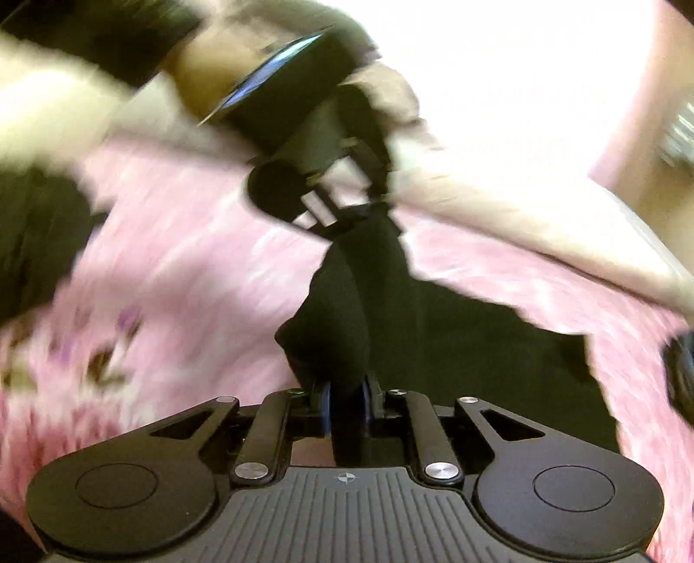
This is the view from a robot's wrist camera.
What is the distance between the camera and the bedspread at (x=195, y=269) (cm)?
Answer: 40.0 cm
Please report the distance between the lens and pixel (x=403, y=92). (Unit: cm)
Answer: 61.3 cm
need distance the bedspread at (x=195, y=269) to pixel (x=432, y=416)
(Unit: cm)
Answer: 39.9 cm
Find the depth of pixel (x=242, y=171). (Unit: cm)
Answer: 61.8 cm
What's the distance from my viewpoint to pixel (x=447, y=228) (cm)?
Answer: 61.4 cm
